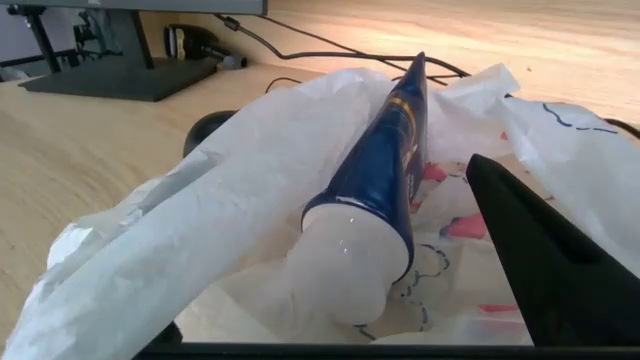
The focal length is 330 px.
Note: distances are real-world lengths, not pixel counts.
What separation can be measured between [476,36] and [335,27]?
0.202 m

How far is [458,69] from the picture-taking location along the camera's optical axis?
0.442m

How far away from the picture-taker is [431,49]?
0.451m

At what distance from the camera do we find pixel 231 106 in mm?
434

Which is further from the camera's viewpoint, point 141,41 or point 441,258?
point 141,41

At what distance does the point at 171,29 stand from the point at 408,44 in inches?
16.90

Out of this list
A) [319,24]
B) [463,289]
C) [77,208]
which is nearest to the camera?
[463,289]

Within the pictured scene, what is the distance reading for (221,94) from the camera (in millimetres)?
473

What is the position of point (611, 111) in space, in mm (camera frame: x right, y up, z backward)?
(341, 81, -381)

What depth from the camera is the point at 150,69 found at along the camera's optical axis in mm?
547

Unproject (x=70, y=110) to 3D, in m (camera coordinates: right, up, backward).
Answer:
(-0.324, 0.092, -0.427)

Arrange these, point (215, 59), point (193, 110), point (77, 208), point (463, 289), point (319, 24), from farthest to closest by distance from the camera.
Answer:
point (215, 59)
point (319, 24)
point (193, 110)
point (77, 208)
point (463, 289)

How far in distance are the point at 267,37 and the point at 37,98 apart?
1.163ft

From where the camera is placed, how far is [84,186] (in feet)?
0.905

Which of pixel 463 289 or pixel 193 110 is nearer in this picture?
pixel 463 289

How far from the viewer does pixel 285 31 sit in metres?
0.549

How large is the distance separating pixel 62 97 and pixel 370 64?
1.480 ft

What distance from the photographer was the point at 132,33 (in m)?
0.508

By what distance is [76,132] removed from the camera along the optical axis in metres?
0.366

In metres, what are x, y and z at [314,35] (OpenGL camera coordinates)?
(-0.007, 0.233, -0.525)

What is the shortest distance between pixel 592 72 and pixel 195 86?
520 millimetres

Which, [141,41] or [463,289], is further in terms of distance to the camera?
[141,41]

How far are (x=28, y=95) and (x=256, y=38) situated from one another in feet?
1.164
